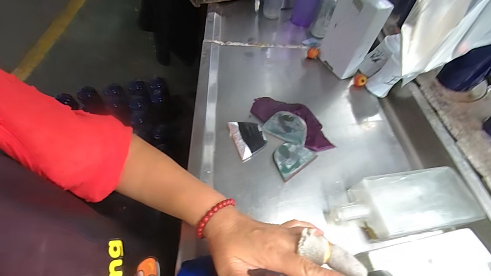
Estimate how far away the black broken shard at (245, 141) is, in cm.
43.8
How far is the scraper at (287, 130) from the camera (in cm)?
44.4
